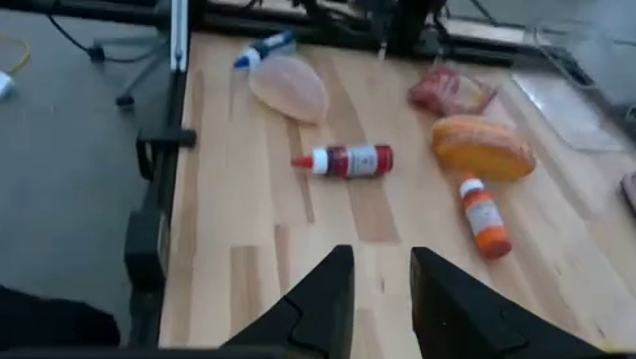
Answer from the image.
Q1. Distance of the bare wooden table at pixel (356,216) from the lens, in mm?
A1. 462 millimeters.

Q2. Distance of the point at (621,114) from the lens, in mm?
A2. 719 millimeters.

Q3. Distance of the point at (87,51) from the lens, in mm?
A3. 1983 millimeters.

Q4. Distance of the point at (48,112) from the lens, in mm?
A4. 1695 millimeters.

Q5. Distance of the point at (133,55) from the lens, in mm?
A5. 2069 millimeters.

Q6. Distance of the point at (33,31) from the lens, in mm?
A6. 2061 millimeters.

